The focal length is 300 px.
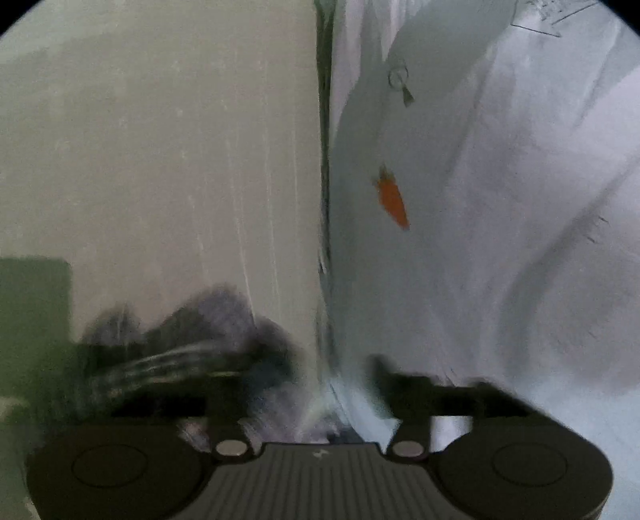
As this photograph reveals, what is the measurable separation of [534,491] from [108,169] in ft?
0.855

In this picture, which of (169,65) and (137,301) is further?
(137,301)

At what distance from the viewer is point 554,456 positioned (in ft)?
0.148

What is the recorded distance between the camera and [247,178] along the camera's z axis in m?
0.281

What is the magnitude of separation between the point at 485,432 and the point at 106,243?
24.2cm

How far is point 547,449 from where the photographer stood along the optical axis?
0.048 meters

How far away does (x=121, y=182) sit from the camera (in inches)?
6.86

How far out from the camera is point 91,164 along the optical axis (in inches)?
5.80

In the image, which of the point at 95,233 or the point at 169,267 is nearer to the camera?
the point at 95,233

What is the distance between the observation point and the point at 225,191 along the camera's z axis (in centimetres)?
26.5

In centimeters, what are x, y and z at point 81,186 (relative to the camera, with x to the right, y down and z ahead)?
(-16.3, -7.1, 14.7)

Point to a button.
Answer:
(398,76)

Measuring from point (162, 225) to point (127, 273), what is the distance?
49 mm

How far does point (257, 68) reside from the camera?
232 millimetres

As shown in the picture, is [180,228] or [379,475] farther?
[180,228]

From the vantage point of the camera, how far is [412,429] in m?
0.066

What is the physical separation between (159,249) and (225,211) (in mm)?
77

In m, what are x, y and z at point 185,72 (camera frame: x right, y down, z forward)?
(-0.109, -0.176, 0.177)

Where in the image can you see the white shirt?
(460, 240)
